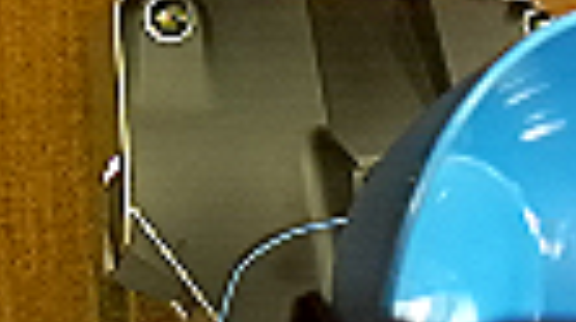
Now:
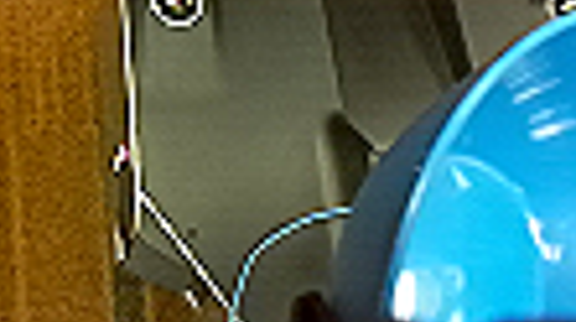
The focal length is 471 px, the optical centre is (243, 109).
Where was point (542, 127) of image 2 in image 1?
moved
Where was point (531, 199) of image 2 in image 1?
moved
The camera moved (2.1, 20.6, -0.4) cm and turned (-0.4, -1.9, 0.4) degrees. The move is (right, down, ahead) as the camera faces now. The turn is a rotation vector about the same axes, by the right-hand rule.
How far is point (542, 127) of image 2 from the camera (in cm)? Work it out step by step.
Same point in image 1: it moved, so can't triangulate
Depth ≈ 16.0 cm
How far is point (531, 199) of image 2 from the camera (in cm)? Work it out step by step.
Same point in image 1: it moved, so can't triangulate
Depth ≈ 17.2 cm
